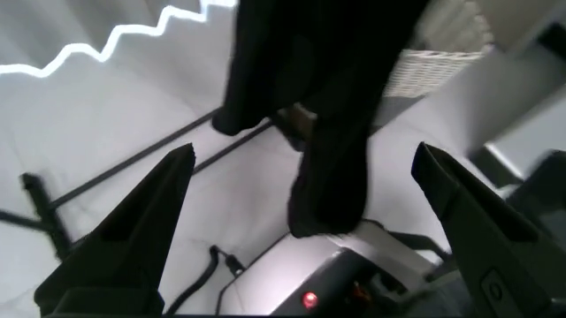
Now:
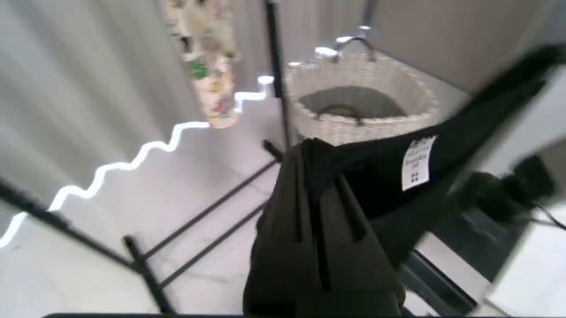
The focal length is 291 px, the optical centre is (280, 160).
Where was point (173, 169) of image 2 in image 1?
[106, 87]
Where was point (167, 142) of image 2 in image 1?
[99, 49]
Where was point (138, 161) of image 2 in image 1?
[54, 66]
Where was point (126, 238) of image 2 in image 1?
[25, 177]
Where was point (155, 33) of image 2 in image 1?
out of view
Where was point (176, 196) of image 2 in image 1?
[106, 125]
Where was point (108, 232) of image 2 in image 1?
[1, 165]
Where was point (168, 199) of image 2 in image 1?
[95, 128]
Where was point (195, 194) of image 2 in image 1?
[133, 126]
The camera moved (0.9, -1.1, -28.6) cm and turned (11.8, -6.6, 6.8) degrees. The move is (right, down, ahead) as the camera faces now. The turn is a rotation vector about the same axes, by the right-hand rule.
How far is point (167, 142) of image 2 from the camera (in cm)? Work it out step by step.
Same point in image 1: (99, 49)
Lens distortion: small
Corrected for the turn = (99, 49) rotated by (-11.8, 6.6, -6.8) degrees = (142, 136)
Disparity in x = 142 - 167 = -25 px
Pixels from centre = 142 - 280 = -138 px
Depth = (focal length * move right - pixels from centre * move ahead) / disparity = (291 * 0.9 - (-138) * (-28.6)) / (-25) = (261.9 - 3946.8) / (-25) = -3684.9 / (-25) = 147.4 cm
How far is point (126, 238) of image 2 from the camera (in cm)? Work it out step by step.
Same point in image 1: (25, 177)
Lens distortion: small
Corrected for the turn = (25, 177) rotated by (-11.8, 6.6, -6.8) degrees = (77, 262)
Disparity in x = 77 - 126 = -49 px
Pixels from centre = 77 - 280 = -203 px
Depth = (focal length * move right - pixels from centre * move ahead) / disparity = (291 * 0.9 - (-203) * (-28.6)) / (-49) = (261.9 - 5805.8) / (-49) = -5543.9 / (-49) = 113.1 cm
